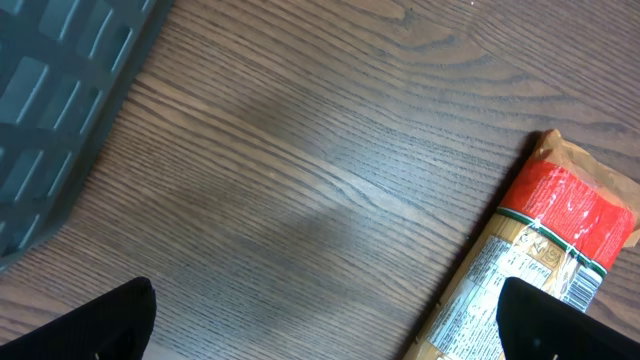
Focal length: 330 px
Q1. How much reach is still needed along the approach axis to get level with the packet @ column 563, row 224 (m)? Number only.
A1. 0.101

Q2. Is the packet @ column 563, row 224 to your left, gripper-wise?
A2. No

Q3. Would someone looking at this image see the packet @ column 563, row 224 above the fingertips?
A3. Yes

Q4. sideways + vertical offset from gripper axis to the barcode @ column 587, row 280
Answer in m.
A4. 0.173 to the right, 0.077 down

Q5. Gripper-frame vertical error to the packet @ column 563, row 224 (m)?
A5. 0.043 down

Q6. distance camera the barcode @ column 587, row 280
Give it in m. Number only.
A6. 0.208

